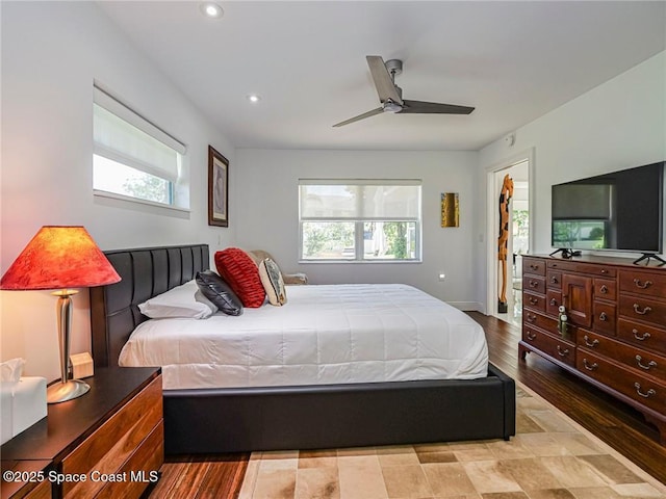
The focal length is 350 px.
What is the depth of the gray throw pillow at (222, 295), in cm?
220.7
